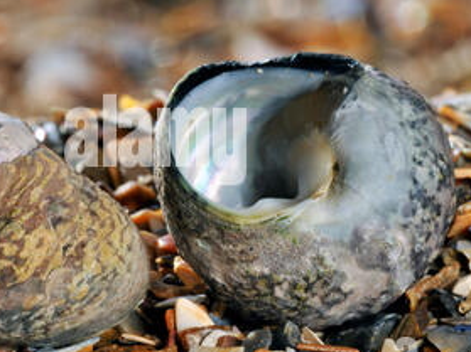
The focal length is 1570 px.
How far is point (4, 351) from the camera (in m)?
0.121
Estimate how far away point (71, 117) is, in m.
0.156
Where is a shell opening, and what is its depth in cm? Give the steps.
Pixel: (257, 138)
Edge pixels: (173, 159), (331, 118)
Size in the image = √((331 - 173)² + (159 - 118)²) = 163 px
True size ≈ 1.4 cm
Depth = focal length × true size / size in the image = 1570 × 1.4 / 163 = 13.5 cm
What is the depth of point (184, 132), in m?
0.127
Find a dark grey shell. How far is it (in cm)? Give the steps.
Pixel: (335, 223)
Edge pixels: (200, 273), (443, 135)
Size in the image = √((443 - 200)² + (273 - 135)²) = 279 px
True size ≈ 2.1 cm
Depth = focal length × true size / size in the image = 1570 × 2.1 / 279 = 11.8 cm
